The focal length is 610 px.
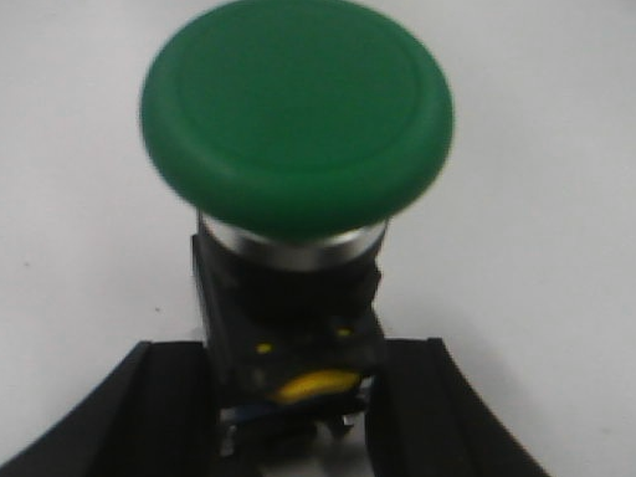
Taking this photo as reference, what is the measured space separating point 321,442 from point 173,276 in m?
0.054

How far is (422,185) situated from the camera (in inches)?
2.93

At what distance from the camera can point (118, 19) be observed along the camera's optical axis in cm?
21.8

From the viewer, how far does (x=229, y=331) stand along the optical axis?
3.80 inches

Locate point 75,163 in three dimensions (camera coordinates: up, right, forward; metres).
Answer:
(0.021, -0.068, 0.169)

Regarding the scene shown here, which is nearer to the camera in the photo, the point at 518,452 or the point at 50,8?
the point at 518,452

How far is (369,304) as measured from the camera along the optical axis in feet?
0.333

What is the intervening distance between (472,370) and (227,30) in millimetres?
100

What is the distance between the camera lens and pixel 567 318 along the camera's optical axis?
0.158 metres

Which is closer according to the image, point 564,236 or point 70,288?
point 70,288

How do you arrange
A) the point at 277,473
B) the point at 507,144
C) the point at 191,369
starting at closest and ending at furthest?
1. the point at 191,369
2. the point at 277,473
3. the point at 507,144

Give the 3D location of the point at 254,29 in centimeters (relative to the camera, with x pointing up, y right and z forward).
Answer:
(2.9, -0.9, 8.2)

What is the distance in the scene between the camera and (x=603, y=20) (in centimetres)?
25.4

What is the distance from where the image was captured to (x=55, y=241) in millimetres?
154

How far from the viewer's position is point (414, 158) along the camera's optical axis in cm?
7.3

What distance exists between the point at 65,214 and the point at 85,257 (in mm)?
15

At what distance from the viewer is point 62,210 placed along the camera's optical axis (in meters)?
0.159

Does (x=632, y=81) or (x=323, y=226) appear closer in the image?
(x=323, y=226)

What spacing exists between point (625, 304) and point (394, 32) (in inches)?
4.50

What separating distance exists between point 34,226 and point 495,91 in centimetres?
15.6

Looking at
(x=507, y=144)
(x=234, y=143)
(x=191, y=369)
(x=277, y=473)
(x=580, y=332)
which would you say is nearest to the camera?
(x=234, y=143)

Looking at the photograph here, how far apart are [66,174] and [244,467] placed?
0.093m

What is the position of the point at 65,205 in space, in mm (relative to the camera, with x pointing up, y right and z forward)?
(9, -67, 160)
